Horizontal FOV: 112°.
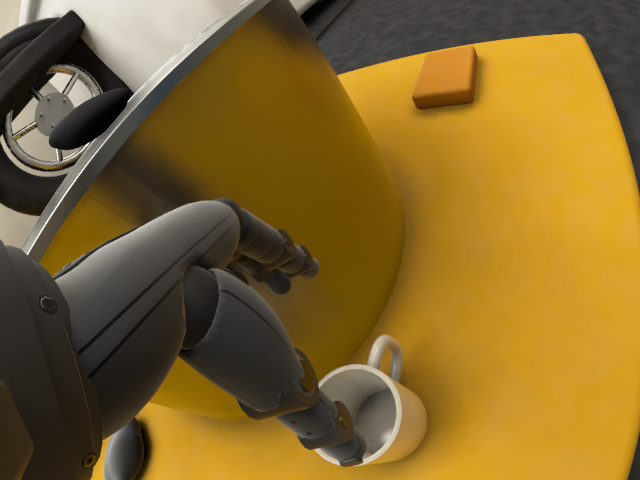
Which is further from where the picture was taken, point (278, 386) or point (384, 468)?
point (384, 468)

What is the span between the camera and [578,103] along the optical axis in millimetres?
356

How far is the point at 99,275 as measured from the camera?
2.36 inches

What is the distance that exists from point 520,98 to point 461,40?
42.1cm

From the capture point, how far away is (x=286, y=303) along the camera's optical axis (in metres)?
0.26

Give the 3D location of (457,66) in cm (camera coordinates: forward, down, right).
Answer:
(50.2, -31.6, 25.0)

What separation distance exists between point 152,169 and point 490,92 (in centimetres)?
53.9

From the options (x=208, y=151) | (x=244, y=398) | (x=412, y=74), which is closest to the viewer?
(x=244, y=398)

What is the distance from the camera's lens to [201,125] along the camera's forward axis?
0.17 meters

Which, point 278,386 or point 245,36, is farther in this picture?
point 245,36

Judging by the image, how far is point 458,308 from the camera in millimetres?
319

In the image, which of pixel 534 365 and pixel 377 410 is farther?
pixel 377 410

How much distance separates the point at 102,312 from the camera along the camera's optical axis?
0.05 metres

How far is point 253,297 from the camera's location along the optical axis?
9.3cm

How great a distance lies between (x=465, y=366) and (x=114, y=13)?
1.96 meters

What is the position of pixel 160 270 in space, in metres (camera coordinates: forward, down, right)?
(0.072, 0.007, -0.038)

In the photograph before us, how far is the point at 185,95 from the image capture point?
0.524 feet

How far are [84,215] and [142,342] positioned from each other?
0.13 m

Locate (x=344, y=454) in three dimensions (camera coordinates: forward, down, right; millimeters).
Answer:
(121, 93, 11)

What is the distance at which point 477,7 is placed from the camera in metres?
0.78

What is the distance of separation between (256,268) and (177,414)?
0.41 meters

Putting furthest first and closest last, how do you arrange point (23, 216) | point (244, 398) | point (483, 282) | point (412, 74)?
point (23, 216), point (412, 74), point (483, 282), point (244, 398)

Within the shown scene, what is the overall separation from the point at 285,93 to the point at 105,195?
0.458 ft
